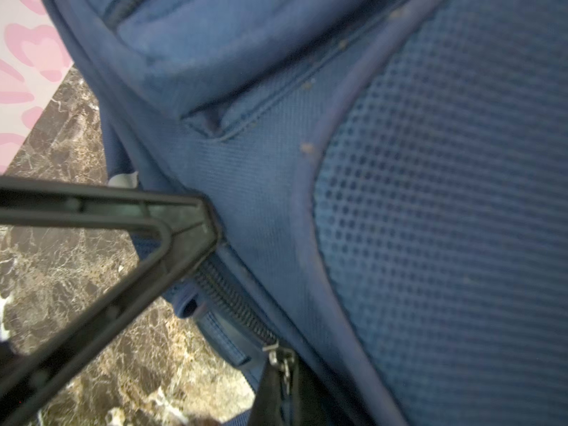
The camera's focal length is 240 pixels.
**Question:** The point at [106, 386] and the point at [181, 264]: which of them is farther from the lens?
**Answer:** The point at [106, 386] is further.

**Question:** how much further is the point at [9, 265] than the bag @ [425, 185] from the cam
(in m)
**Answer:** By about 0.182 m.

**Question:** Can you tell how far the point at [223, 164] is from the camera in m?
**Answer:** It's 0.066 m away.

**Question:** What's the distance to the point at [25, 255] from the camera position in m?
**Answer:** That's 0.232 m.

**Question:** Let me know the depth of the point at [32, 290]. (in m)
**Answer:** Roughly 0.218 m from the viewpoint.

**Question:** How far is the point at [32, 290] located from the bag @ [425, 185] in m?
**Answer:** About 0.318 m.

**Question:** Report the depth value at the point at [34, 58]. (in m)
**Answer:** 0.321 m from the camera.

